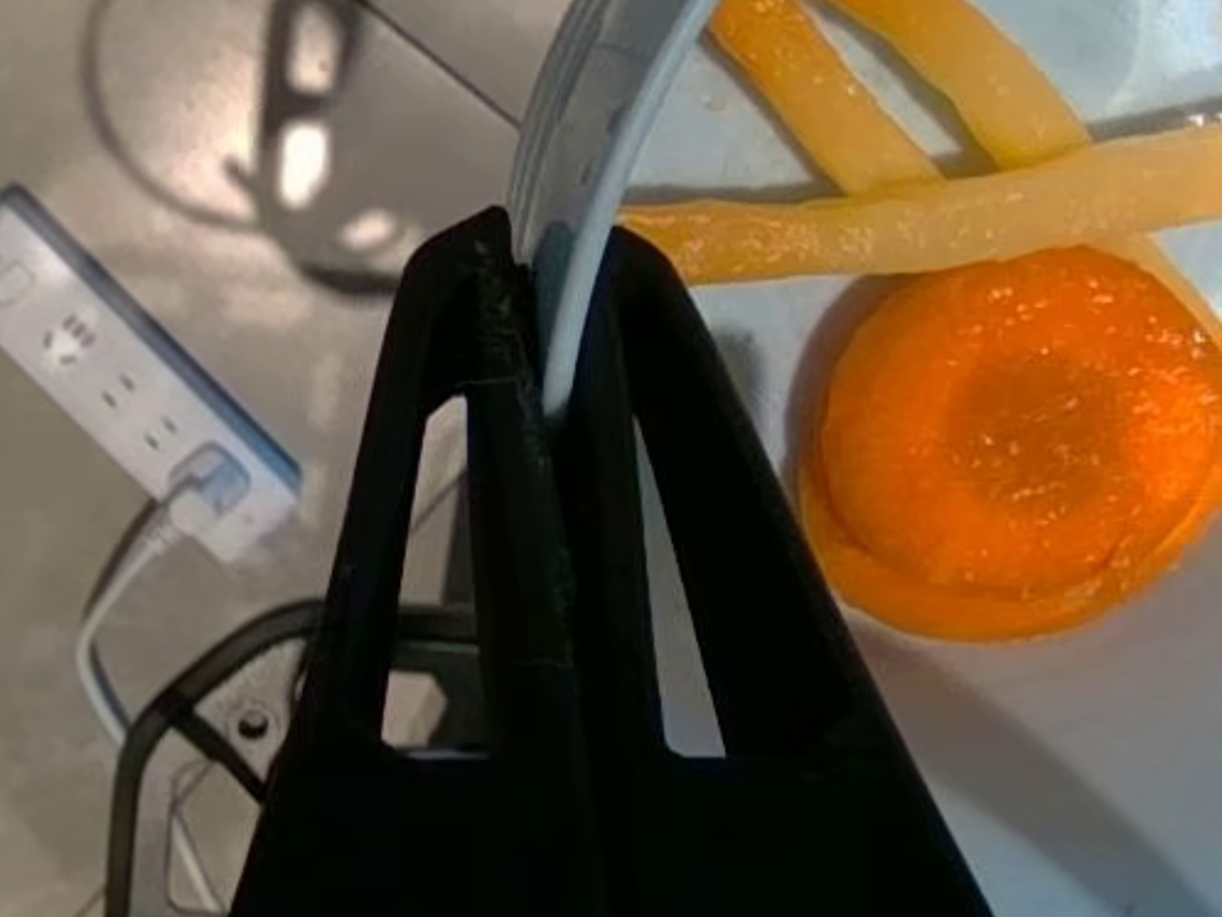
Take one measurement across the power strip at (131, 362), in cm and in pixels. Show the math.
Actual size ≈ 6.1 cm
Endpoints: (76, 418), (163, 331)
Apparent size = √((163 - 76)² + (418 - 331)²) = 123 px
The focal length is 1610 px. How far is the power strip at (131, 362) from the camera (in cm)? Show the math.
Distance = focal length × actual size / apparent size = 1610 × 6.1 / 123 = 79.8 cm
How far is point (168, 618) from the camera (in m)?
0.876
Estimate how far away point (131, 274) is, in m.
0.813
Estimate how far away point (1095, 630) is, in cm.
21.0
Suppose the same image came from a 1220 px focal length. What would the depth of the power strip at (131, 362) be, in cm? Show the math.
Distance = focal length × actual size / apparent size = 1220 × 6.1 / 123 = 60.5 cm
